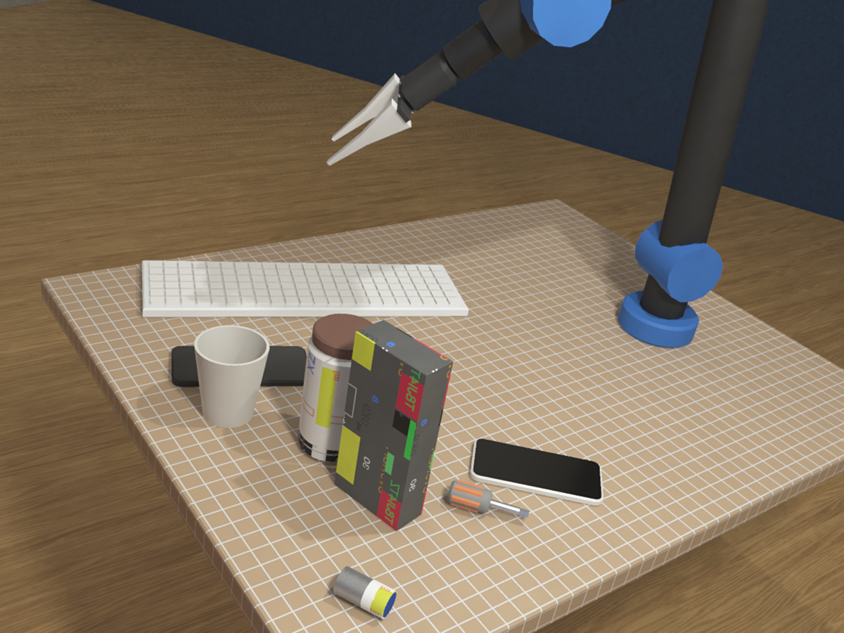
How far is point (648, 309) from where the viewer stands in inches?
50.82

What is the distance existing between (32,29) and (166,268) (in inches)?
141.22

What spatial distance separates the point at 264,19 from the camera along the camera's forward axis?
4.444 meters

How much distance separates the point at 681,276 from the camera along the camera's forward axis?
122.9cm

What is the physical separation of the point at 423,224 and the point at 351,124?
491 mm

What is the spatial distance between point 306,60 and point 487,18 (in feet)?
12.148

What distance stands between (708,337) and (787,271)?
6.654ft

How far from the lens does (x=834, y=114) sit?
11.655ft

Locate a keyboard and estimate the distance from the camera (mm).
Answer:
[297, 290], 1229 mm

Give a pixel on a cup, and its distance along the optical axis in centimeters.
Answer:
(230, 381), 94.2 centimeters

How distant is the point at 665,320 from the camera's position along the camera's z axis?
1281 mm

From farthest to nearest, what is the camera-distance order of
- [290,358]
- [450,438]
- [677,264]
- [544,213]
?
[544,213], [677,264], [290,358], [450,438]

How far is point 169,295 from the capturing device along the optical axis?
1167 mm

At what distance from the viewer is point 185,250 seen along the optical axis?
2616 millimetres

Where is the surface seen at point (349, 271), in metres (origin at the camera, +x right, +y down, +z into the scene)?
(-0.103, -0.065, 1.300)

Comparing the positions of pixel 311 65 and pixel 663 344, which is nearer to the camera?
pixel 663 344

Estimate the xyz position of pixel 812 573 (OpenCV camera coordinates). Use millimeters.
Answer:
(796, 523, 1851)

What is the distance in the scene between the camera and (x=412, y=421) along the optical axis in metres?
0.823

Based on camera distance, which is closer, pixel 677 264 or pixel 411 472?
pixel 411 472
